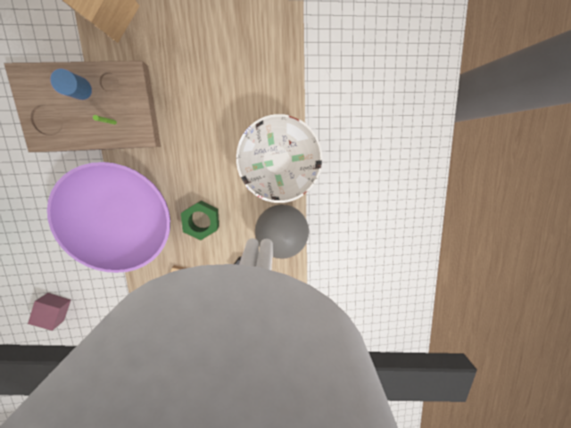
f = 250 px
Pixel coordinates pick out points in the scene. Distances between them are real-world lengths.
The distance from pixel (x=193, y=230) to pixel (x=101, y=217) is 10.7 cm.
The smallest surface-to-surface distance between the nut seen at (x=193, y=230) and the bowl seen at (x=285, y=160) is 5.4 cm.
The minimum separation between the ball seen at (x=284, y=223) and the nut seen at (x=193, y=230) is 4.4 cm.
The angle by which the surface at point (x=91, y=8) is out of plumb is 90°.
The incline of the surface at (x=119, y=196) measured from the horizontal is 0°.
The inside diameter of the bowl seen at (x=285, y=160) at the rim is 8.3 cm.
